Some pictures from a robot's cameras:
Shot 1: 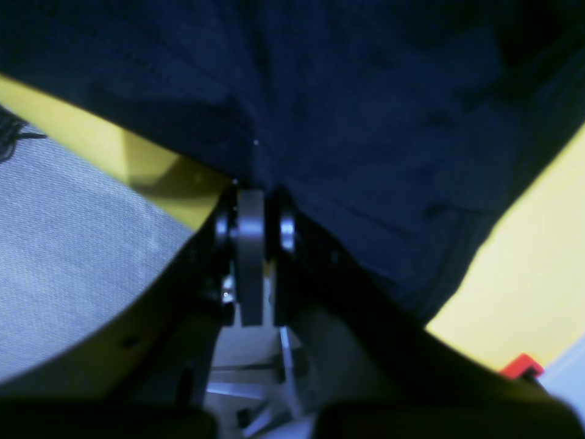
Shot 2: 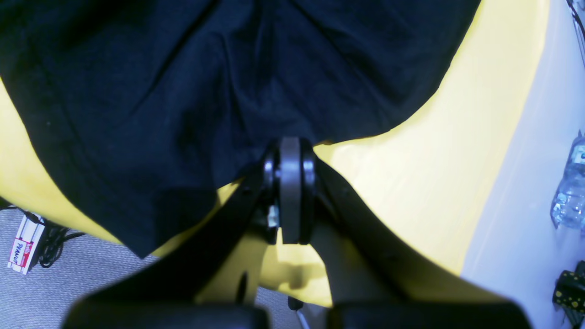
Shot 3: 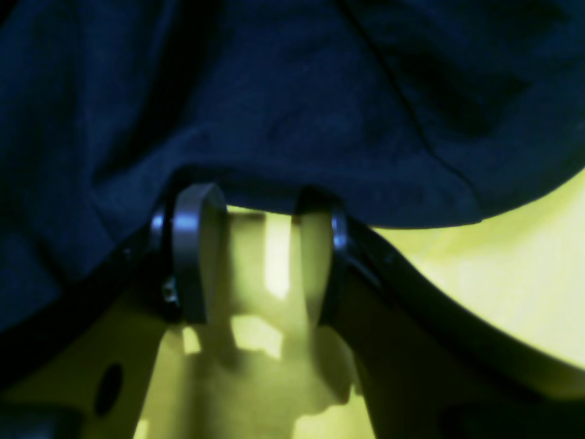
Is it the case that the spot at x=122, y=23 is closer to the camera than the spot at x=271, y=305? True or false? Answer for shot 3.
true
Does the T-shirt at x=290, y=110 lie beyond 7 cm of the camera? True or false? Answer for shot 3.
true
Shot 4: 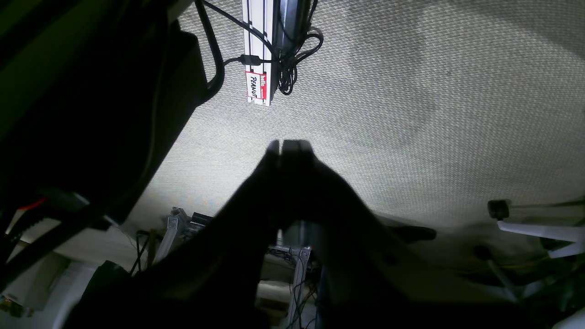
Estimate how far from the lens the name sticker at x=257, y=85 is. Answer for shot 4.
63.7 cm
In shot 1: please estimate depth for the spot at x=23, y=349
96.1 cm
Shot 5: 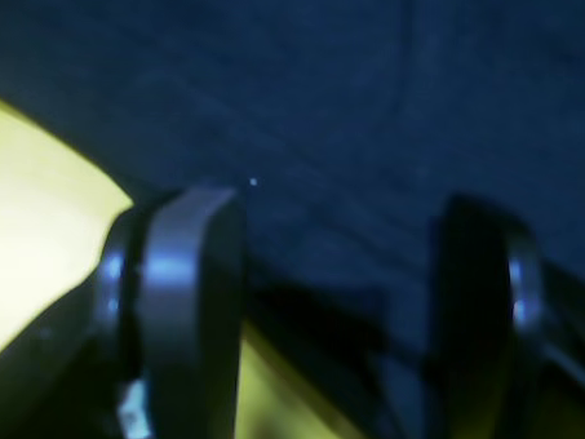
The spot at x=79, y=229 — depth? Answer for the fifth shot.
15.3 cm
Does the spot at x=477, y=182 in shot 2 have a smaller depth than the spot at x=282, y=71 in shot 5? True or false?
false
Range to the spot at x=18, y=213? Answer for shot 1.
78.6 cm
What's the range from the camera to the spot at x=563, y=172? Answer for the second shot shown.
48.2 cm
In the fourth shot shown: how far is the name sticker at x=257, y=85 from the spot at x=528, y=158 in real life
81.7 cm
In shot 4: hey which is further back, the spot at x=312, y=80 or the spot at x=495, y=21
the spot at x=312, y=80
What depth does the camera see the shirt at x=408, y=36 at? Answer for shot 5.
14.0 cm
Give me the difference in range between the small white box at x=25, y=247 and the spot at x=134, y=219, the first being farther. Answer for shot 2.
55.9 cm
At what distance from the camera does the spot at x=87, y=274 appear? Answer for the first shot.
91.9 cm
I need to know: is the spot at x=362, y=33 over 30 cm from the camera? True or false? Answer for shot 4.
true
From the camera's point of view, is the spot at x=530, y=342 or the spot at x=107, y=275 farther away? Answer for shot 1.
the spot at x=107, y=275
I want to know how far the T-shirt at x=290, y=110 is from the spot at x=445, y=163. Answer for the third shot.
6.6 cm
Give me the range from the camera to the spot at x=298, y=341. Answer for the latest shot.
13.8 cm
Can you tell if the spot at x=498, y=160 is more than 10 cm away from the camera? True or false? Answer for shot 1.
true
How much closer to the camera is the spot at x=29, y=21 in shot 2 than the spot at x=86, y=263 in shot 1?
77.9 cm
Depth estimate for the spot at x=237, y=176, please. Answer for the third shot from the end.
11.8 cm
